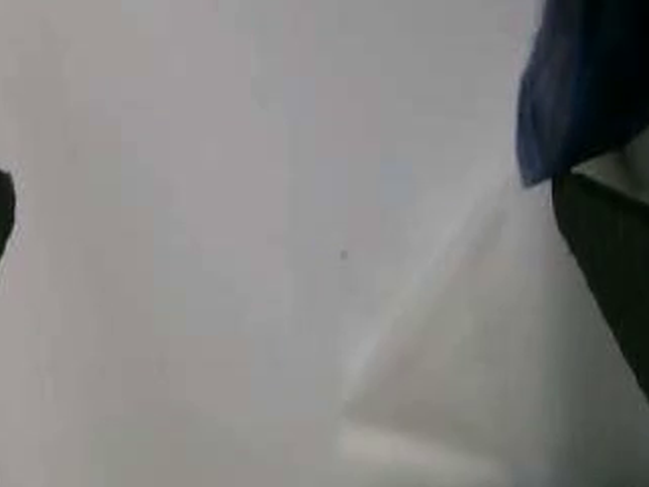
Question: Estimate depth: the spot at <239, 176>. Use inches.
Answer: 10.0 in

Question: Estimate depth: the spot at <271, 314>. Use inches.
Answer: 10.5 in

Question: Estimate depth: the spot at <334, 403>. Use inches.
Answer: 10.2 in

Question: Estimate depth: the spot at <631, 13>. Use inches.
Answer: 4.3 in

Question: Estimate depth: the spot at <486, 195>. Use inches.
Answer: 7.4 in

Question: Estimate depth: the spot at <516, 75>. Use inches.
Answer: 6.8 in

